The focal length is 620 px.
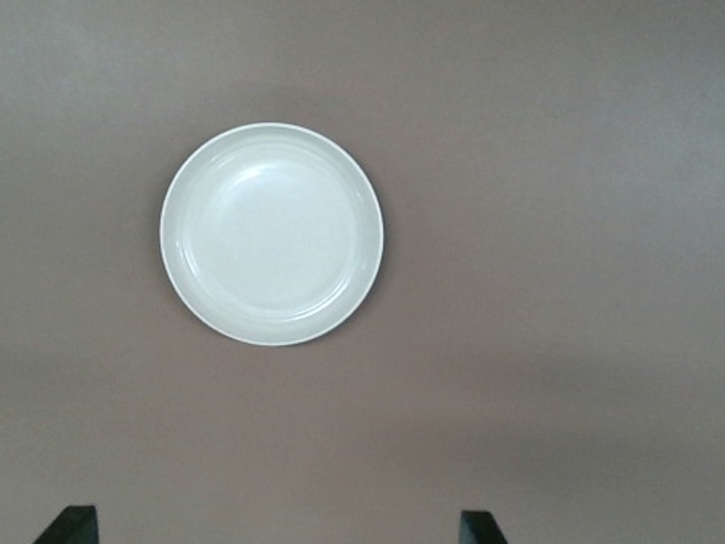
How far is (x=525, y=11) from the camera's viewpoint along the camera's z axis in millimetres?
556

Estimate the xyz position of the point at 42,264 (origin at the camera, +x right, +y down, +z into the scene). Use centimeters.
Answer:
(-30.4, -0.7, 56.5)

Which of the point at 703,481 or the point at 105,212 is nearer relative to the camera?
the point at 105,212

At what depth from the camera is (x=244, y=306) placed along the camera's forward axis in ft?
1.884

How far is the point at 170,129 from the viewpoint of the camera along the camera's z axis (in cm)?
55.4

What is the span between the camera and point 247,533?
616mm

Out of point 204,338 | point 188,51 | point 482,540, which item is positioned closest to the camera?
point 482,540

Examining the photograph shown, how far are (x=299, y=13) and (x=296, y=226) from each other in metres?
0.186

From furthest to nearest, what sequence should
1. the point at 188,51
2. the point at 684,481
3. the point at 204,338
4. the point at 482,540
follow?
the point at 684,481 > the point at 204,338 > the point at 188,51 > the point at 482,540

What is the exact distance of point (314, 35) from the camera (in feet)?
1.800

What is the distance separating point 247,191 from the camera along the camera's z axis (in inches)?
22.03

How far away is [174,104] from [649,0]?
1.406 feet

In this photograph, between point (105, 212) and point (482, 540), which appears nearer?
point (482, 540)

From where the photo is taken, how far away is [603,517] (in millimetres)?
631

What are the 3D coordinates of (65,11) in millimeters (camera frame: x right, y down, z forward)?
(-261, -229, 534)

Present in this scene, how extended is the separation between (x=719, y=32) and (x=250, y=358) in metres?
0.516

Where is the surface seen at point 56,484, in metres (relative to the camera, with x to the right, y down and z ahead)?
(-0.313, 0.217, 0.598)

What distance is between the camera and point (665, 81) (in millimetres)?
571

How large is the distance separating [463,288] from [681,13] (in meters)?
0.305

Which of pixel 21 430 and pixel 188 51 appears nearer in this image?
pixel 188 51

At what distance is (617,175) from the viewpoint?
582 mm

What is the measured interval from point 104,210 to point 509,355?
0.408 meters

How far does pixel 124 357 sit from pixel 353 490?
0.867ft
